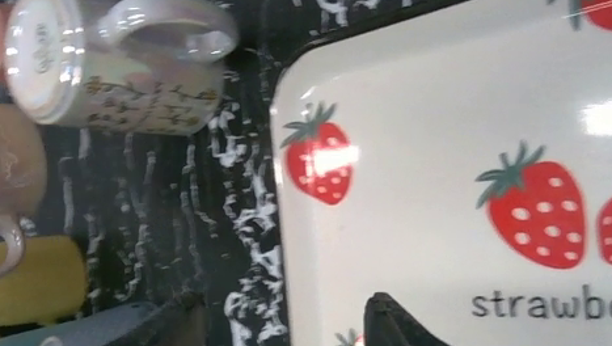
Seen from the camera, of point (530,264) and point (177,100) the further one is point (177,100).
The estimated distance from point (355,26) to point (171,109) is 0.140 m.
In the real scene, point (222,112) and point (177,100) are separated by 0.040 m, point to point.
